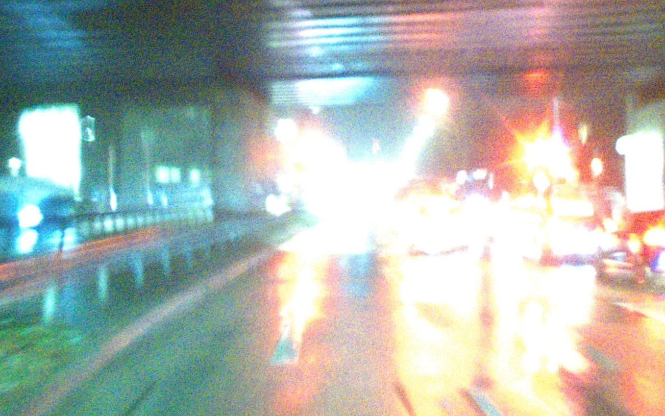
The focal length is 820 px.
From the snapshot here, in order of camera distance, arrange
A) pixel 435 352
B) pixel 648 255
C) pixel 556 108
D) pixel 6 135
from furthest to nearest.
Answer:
pixel 6 135 > pixel 556 108 > pixel 648 255 > pixel 435 352

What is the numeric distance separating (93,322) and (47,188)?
54.5 meters

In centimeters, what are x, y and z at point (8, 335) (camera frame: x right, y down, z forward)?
(-324, 122, 817)

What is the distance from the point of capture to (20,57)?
69.8 feet

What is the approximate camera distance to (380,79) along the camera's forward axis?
2745cm

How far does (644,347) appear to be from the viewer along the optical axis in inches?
365

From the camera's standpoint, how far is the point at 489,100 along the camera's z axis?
33553mm

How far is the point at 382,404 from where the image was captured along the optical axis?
644 centimetres

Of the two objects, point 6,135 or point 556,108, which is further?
point 6,135

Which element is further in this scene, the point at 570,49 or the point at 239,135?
the point at 239,135

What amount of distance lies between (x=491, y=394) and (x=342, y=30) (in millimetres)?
12782

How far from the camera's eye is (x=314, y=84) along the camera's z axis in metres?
28.0

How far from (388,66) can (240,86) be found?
257 inches

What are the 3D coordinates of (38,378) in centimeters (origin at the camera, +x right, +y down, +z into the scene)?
(-224, 123, 621)

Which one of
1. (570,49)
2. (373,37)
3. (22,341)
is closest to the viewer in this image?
(22,341)

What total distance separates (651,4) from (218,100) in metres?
15.1

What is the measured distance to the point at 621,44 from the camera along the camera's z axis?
2039cm

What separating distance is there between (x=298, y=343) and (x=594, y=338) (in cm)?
356

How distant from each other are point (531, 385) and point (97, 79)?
21821 mm

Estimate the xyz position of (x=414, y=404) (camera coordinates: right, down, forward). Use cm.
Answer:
(65, 150, 664)

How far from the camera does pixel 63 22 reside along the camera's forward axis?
1753 centimetres

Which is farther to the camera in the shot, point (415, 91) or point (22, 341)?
point (415, 91)

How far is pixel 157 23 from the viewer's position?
682 inches
